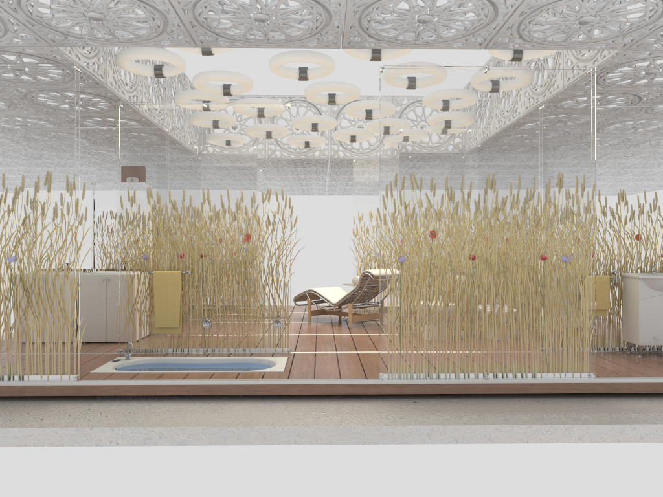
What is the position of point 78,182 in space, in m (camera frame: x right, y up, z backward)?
(-2.10, 0.55, -4.77)

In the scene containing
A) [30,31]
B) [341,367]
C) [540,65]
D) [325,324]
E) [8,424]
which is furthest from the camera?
[325,324]

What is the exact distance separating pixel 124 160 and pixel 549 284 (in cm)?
430

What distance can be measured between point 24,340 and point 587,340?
4645mm

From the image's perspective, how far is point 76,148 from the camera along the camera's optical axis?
4772 millimetres

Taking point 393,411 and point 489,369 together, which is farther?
point 489,369

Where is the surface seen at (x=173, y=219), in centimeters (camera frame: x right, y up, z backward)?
(-164, 31, -596)

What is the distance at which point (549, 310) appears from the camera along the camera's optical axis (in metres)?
4.77

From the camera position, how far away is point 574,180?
478cm

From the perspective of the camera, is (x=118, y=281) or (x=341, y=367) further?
(x=118, y=281)

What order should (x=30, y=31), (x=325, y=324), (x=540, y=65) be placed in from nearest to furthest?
(x=30, y=31)
(x=540, y=65)
(x=325, y=324)

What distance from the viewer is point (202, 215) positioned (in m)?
5.96

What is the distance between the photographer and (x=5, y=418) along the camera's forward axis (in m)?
4.25

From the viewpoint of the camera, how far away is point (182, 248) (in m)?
5.96

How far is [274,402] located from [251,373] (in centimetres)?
44

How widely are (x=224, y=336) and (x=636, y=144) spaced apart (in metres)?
4.76

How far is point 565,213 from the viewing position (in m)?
4.78

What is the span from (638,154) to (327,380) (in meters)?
4.08

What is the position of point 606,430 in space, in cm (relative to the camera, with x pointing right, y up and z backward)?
(197, -130, -410)

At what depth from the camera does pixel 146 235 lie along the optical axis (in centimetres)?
596

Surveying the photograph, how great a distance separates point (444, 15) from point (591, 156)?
1734 mm

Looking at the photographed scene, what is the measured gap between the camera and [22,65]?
4.69 m

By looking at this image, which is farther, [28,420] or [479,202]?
[479,202]
